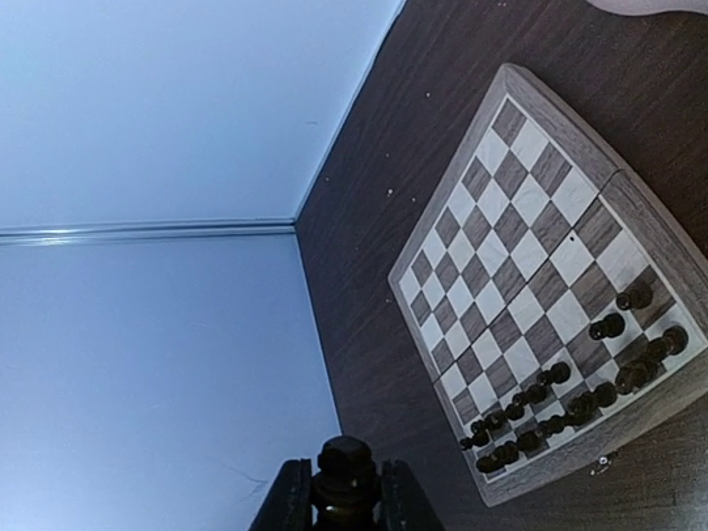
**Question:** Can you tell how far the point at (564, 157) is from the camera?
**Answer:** approx. 11.2 inches

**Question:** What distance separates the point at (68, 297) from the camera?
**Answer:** approx. 28.8 inches

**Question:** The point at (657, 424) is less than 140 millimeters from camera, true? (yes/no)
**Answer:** no

